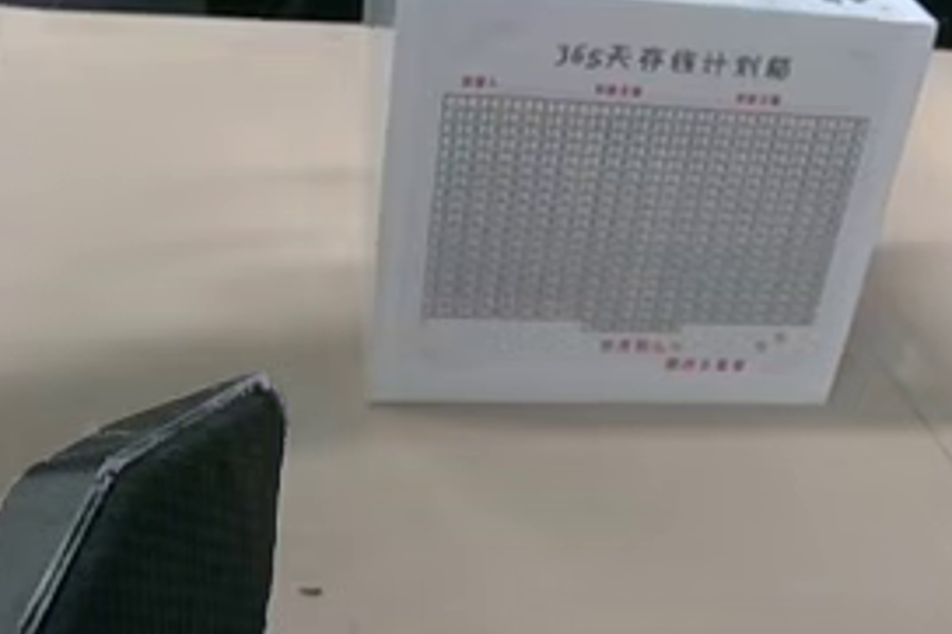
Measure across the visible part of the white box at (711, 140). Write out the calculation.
Real span ≈ 16.5 cm
Endpoints: (385, 130), (902, 146)
Apparent span = sqrt((902 - 385)^2 + (146 - 130)^2) = 517 px
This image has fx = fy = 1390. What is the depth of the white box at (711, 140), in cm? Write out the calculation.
Depth = focal length * real span / apparent span = 1390 * 16.5 / 517 = 44.4 cm
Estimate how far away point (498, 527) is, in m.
0.421
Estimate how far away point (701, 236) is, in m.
0.453
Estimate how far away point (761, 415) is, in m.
0.507
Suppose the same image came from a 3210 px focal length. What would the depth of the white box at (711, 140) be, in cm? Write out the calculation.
Depth = focal length * real span / apparent span = 3210 * 16.5 / 517 = 102.4 cm
